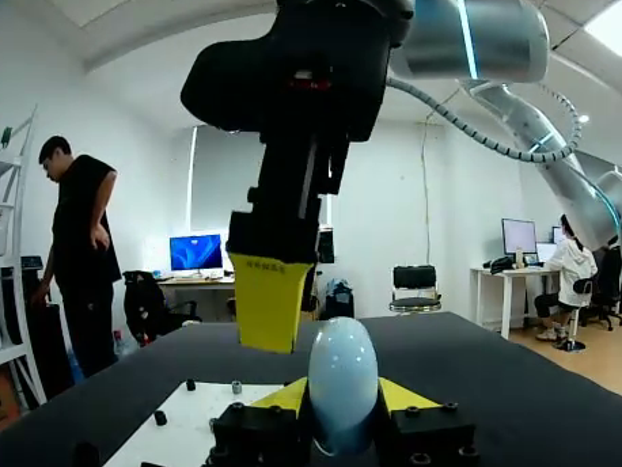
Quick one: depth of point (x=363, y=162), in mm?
2879 mm.
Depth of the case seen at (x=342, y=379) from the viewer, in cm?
8.3 cm.
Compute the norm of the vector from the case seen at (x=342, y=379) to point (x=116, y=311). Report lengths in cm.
267.4 cm.
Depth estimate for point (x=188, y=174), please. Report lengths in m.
3.048 m.
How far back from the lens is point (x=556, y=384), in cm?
19.8 cm.
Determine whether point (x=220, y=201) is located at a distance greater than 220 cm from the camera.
Yes.
